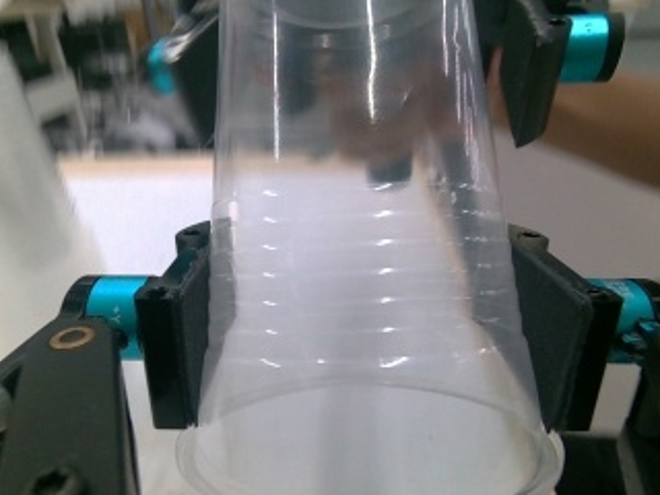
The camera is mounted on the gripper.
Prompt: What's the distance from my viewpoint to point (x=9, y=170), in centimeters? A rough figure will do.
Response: Around 19 cm.

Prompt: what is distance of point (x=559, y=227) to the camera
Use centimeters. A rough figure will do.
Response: Somewhere near 175 cm.

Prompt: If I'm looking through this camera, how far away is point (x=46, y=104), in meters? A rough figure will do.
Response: It's about 2.16 m away.

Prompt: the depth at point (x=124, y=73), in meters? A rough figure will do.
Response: 2.88 m from the camera.

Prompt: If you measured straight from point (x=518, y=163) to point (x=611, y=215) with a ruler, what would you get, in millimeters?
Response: Best guess: 609 mm.

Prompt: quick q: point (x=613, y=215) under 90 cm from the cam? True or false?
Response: False

